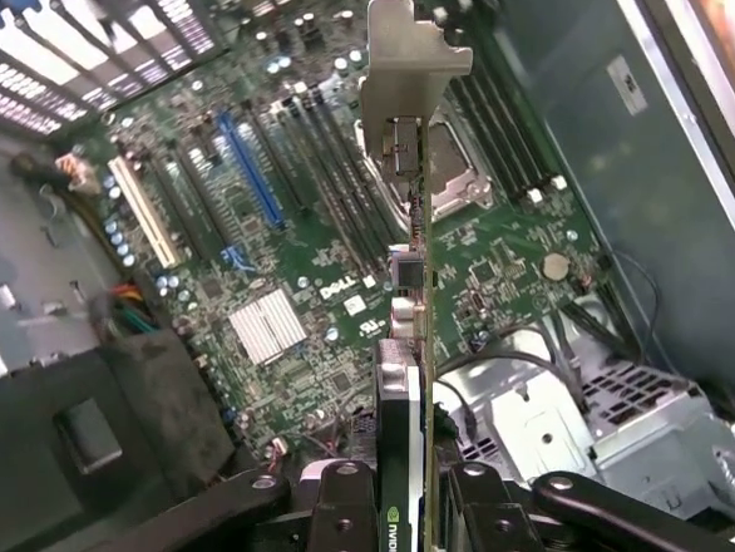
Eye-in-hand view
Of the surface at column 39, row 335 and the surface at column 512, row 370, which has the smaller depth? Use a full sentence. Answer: In the depth comparison of the surface at column 39, row 335 and the surface at column 512, row 370, the closer one is the surface at column 39, row 335.
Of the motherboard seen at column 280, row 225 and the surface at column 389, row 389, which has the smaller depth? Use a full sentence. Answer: In the depth comparison of the motherboard seen at column 280, row 225 and the surface at column 389, row 389, the closer one is the surface at column 389, row 389.
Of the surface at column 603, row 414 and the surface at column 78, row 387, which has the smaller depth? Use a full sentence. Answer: In the depth comparison of the surface at column 603, row 414 and the surface at column 78, row 387, the closer one is the surface at column 78, row 387.
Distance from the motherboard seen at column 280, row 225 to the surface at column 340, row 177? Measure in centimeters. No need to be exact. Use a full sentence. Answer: The surface at column 340, row 177 and the motherboard seen at column 280, row 225 are 6 cm apart.
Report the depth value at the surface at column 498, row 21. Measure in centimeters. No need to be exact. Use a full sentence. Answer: The photo places the surface at column 498, row 21 at a depth of 36 cm.
